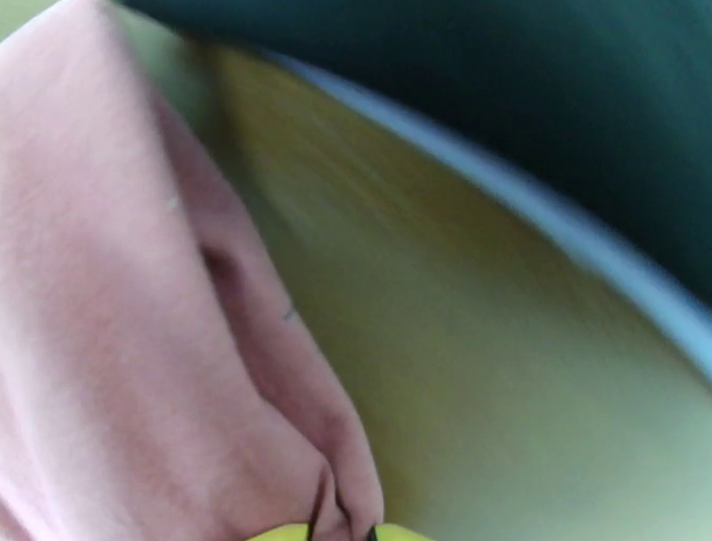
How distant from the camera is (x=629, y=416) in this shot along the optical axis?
0.338ft

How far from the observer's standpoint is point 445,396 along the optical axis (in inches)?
3.70

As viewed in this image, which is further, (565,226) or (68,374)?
(565,226)

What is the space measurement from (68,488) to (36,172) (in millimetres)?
72

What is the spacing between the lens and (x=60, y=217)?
0.256ft

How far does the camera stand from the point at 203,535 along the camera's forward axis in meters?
0.08

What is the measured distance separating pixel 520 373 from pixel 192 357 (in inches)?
2.89

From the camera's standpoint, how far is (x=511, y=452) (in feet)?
0.32

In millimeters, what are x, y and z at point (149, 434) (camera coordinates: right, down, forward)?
(-42, 33, 78)

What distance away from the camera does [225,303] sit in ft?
0.29

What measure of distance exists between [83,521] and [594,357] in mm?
134

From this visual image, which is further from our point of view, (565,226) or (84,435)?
(565,226)

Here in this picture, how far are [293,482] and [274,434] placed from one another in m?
0.01

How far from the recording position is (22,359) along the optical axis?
7.4 centimetres

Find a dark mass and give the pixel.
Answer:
(572, 88)

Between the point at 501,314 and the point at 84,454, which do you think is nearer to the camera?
the point at 84,454

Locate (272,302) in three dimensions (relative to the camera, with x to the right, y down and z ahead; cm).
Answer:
(-1.7, 0.7, 9.0)

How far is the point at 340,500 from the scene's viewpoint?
0.09 meters
